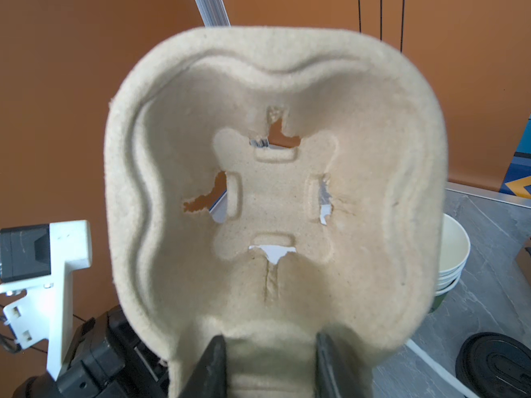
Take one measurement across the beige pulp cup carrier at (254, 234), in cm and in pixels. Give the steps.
Real size ~ 10.3 cm
Edges: (108, 234), (440, 234)
Size in pixels = 440 - 108 = 332 px
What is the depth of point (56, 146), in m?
0.470
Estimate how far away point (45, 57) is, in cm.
43.2
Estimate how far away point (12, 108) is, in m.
0.415
